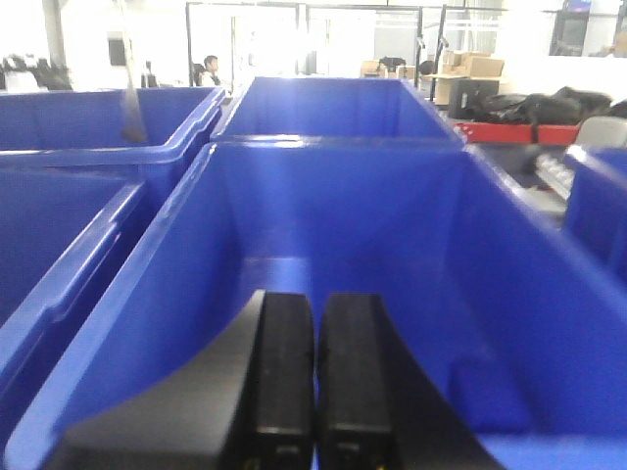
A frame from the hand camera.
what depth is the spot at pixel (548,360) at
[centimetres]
39.2cm

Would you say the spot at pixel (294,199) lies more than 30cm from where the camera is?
yes

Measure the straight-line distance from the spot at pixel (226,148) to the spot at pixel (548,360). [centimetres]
42.0cm

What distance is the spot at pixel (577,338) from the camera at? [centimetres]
35.5cm

